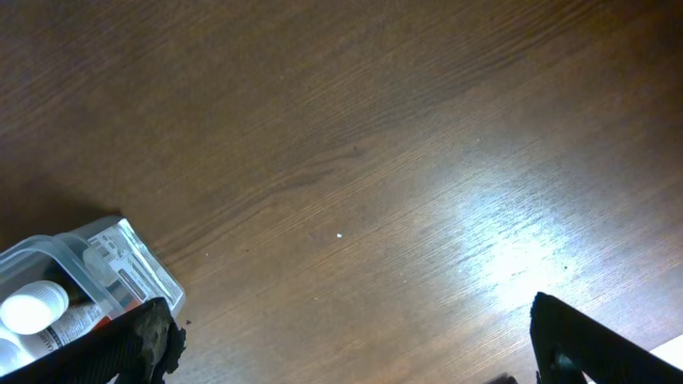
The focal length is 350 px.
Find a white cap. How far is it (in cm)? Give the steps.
Position in the image: (36, 304)
Opposite edges: (21, 288), (47, 325)
Size in pixels = √((47 − 21)² + (325 − 288)²) = 45 px
Physical size ≈ 2.9 cm
Depth = focal length × physical size ÷ size in pixels = 350 × 2.9 ÷ 45 = 22.6 cm
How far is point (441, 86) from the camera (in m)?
0.319
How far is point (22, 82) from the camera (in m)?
0.296
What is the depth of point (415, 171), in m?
0.336
